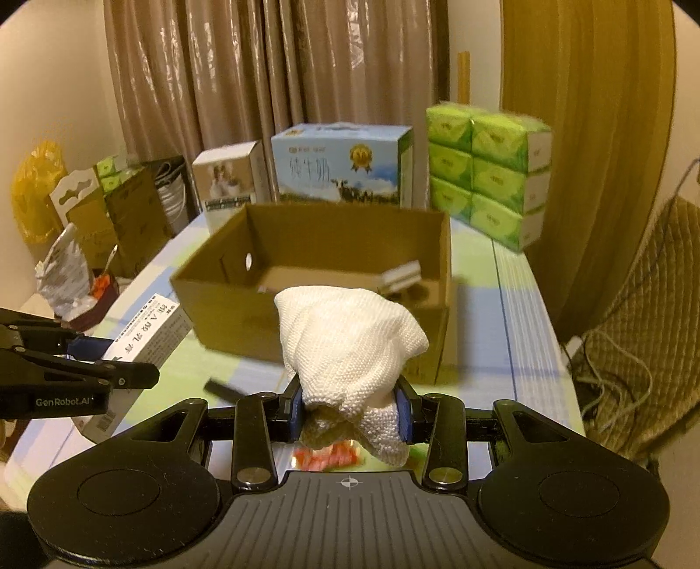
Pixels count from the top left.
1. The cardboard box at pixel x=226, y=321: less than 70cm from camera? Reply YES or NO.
YES
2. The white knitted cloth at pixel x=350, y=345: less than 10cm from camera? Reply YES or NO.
NO
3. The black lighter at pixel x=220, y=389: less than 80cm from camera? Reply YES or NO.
YES
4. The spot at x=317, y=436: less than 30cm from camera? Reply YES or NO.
YES
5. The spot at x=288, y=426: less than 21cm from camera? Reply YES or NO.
YES
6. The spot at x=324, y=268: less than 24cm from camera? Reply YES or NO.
NO
